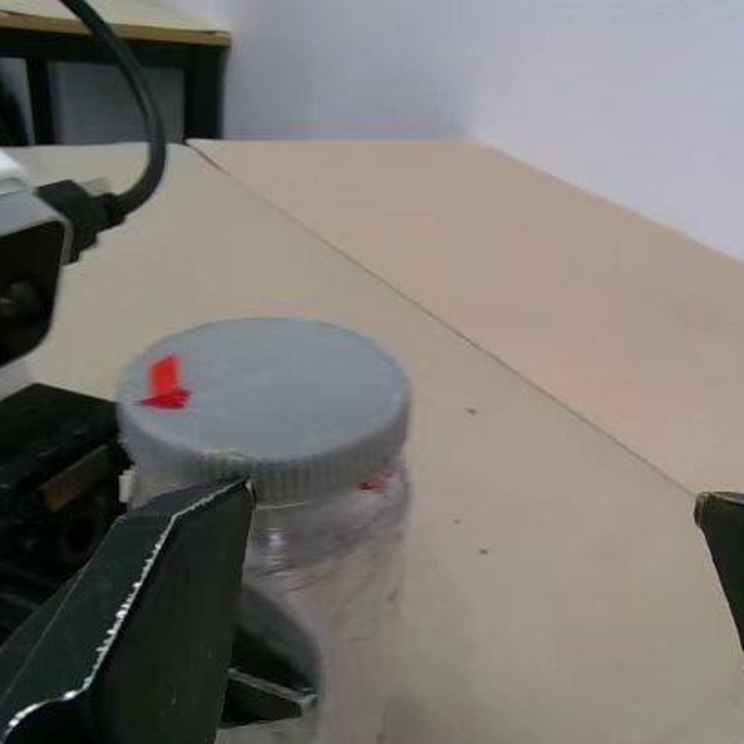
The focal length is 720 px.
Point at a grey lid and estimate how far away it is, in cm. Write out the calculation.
Position in the image: (298, 403)
Edge pixels: (119, 410), (408, 410)
Size in pixels = 408 - 119 = 289 px
Physical size ≈ 4.7 cm
Distance from the camera = focal length · physical size / size in pixels = 720 · 4.7 / 289 = 11.7 cm
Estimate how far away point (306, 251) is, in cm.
54.8
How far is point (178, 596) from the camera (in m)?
0.072
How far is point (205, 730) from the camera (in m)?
0.080
